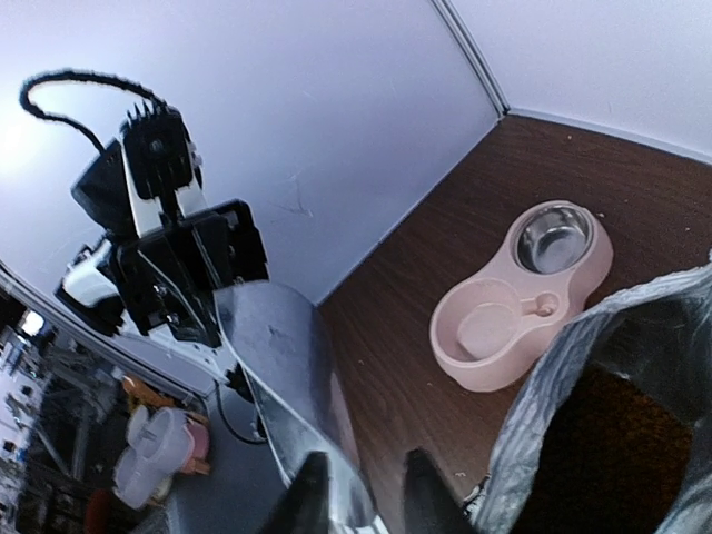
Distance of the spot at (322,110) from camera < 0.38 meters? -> no
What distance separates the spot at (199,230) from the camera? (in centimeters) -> 20.5 centimeters
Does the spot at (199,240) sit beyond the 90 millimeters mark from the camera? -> yes
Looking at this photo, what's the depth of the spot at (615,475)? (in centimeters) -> 20.6 centimeters
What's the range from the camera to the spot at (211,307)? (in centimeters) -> 17.3 centimeters
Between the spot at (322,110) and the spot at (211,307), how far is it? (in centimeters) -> 59.8 centimeters
